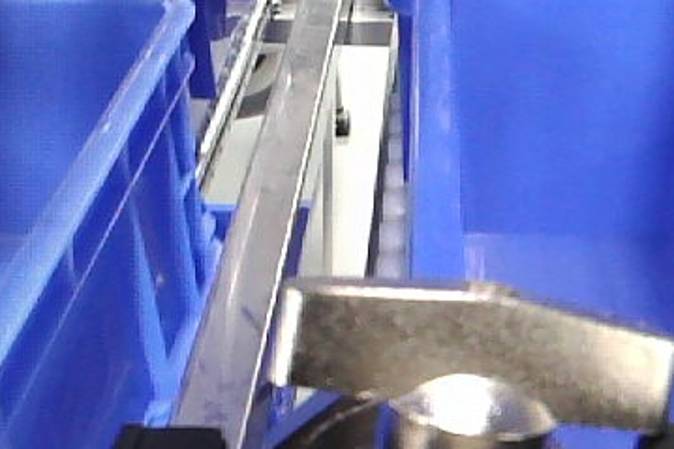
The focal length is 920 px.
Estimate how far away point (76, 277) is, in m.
0.32
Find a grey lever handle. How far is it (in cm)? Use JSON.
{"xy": [365, 339], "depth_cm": 11.4}
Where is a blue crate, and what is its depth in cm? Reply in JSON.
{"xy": [61, 220], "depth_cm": 31.1}
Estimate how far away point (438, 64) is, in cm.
41.0
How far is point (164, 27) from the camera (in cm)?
42.9
